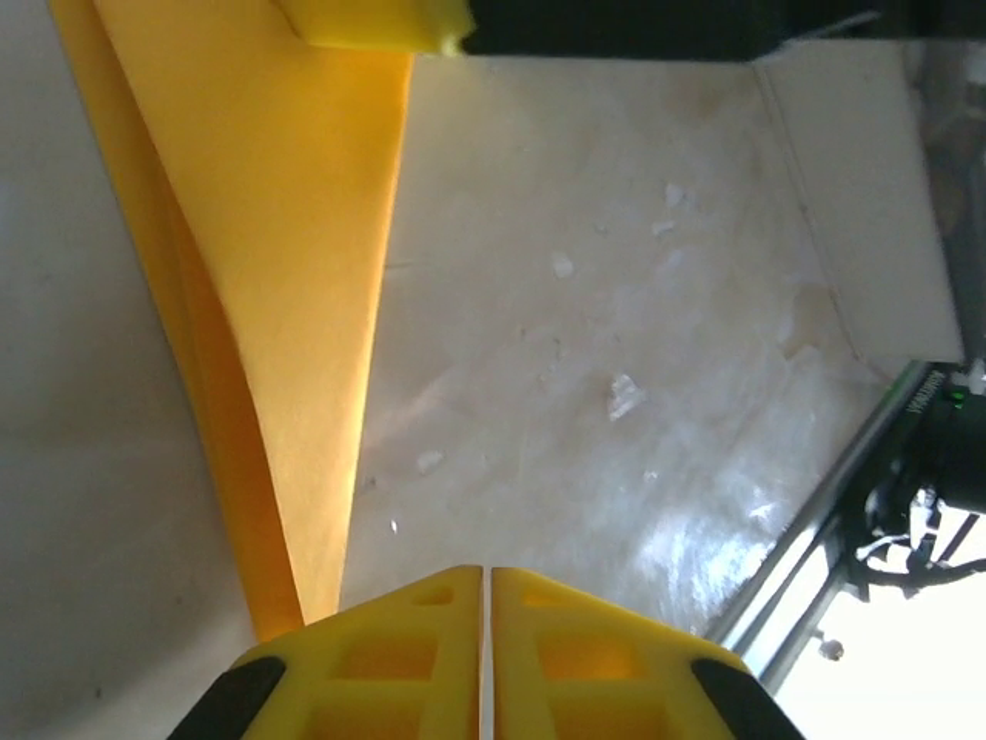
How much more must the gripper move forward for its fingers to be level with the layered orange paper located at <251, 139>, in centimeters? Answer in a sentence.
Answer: Projected onto the approach axis, the distance from the fingertips to the layered orange paper located at <251, 139> comes to 3.2 cm.
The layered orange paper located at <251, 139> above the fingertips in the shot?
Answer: Yes.
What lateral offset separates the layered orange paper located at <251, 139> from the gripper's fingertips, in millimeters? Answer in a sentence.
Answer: Relative to the jaws, the side-to-side position of the layered orange paper located at <251, 139> is 38 mm left.
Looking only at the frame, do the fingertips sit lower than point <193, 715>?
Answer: No.
